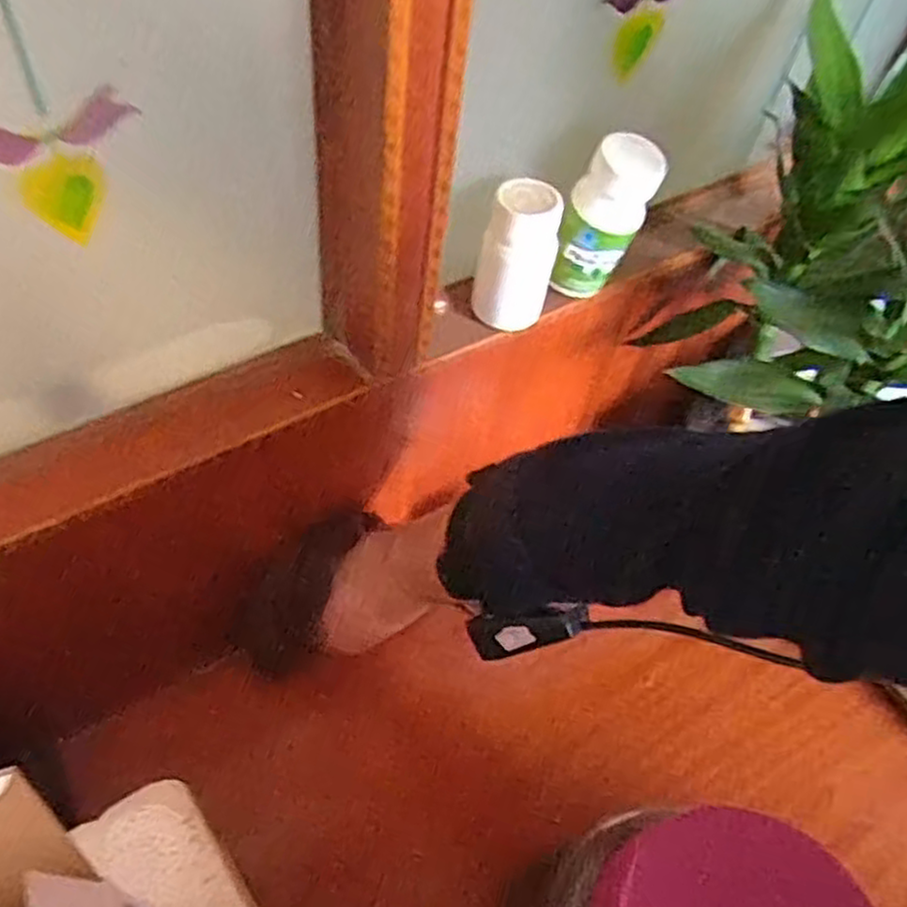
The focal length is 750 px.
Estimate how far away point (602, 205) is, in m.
0.425
